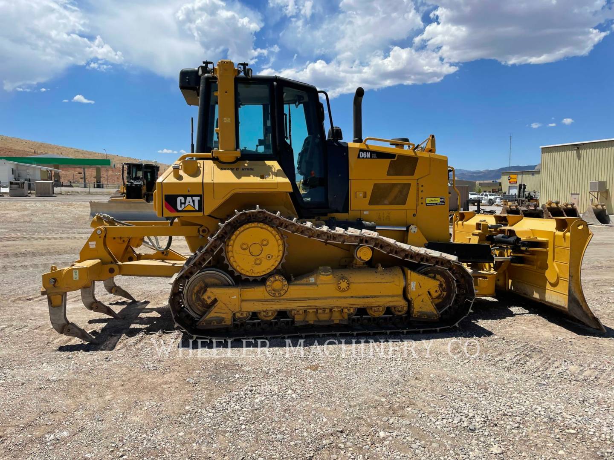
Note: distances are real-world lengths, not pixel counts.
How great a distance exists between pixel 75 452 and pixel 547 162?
34.3 m

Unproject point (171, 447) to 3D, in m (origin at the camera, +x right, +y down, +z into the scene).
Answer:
(-1.01, 1.62, 2.90)

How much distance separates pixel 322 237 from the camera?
495cm

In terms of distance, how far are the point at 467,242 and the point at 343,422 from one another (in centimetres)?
492

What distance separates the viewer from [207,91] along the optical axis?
5363 mm

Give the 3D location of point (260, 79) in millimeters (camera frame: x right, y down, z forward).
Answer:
(-624, -2032, 5262)

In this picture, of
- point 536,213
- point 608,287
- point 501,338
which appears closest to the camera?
point 501,338

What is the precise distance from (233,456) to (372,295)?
2.77 m

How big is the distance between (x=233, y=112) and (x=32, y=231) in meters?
14.1

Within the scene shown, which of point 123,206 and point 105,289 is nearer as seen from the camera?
point 105,289

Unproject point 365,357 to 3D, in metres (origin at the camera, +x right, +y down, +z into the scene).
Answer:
(0.66, 1.43, 4.38)

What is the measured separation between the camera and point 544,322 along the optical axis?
555cm

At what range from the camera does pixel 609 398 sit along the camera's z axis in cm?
353

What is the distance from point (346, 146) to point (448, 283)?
2.37m

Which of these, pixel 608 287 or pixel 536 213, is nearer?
pixel 608 287

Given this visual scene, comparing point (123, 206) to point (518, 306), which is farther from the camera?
point (123, 206)

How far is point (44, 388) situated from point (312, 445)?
107 inches

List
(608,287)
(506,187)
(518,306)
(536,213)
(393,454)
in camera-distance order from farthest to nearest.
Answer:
1. (506,187)
2. (536,213)
3. (608,287)
4. (518,306)
5. (393,454)

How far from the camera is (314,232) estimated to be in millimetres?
4871

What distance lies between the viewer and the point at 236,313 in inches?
195

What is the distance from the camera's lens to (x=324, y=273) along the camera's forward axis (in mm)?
4992

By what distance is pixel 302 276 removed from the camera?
5.05m

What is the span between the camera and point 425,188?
5938mm
